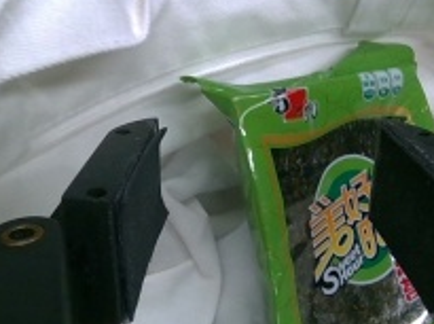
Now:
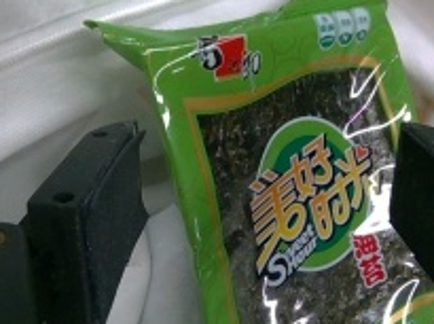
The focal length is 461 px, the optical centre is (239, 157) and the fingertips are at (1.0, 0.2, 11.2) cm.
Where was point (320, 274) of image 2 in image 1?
[366, 287]
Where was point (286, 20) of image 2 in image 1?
[336, 77]
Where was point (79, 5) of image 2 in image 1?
[177, 64]
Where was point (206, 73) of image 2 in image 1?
[277, 116]
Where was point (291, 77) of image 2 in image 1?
[340, 122]
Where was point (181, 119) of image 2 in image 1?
[259, 150]
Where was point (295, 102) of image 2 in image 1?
[343, 143]
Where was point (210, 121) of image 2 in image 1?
[279, 154]
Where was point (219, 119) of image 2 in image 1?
[285, 153]
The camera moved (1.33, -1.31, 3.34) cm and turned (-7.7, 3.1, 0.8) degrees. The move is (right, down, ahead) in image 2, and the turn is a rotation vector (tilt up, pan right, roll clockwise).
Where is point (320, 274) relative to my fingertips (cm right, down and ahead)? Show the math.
Same point in image 1: (366, 287)
Lens distortion: small
Without the rotation = (366, 287) rotated by (7.7, -3.1, -0.8) degrees = (338, 219)
Parallax in y = 219 − 274 = -55 px
Pixels from centre = 219 − 157 = 62 px
Depth = (focal length × move down − pixels from centre × move ahead) ÷ parallax = (461 × (-1.31) − 62 × 3.34) ÷ (-55) = (-603.91 − 207.08) ÷ (-55) = -810.99 ÷ (-55) = 14.7 cm
Right of the camera = (x − centre x) × depth ÷ focal length = (320 − 239) × 14.7 ÷ 461 = 2.6 cm
Down from the camera = (y − centre y) × depth ÷ focal length = (274 − 157) × 14.7 ÷ 461 = 3.7 cm
From the fingertips = (right, down, depth) − fingertips = (2.6, 3.7, 14.7) − (1.0, 0.2, 11.2) = (1.6, 3.5, 3.5) cm
Is that point where the fingertips would close? no
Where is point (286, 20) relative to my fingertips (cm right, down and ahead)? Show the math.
Same point in image 1: (336, 77)
Lens distortion: small
Without the rotation = (336, 77) rotated by (7.7, -3.1, -0.8) degrees = (311, 11)
Parallax in x = 311 − 286 = 25 px
Pixels from centre = 311 − 239 = 72 px
Depth = (focal length × move right − pixels from centre × move ahead) ÷ parallax = (461 × 1.33 − 72 × 3.34) ÷ 25 = (613.13 − 240.48) ÷ 25 = 372.65 ÷ 25 = 14.9 cm
Right of the camera = (x − centre x) × depth ÷ focal length = (286 − 239) × 14.9 ÷ 461 = 1.5 cm
Down from the camera = (y − centre y) × depth ÷ focal length = (20 − 157) × 14.9 ÷ 461 = -4.4 cm
From the fingertips = (right, down, depth) − fingertips = (1.5, -4.4, 14.9) − (1.0, 0.2, 11.2) = (0.5, -4.6, 3.7) cm
Is that point where the fingertips would close? no
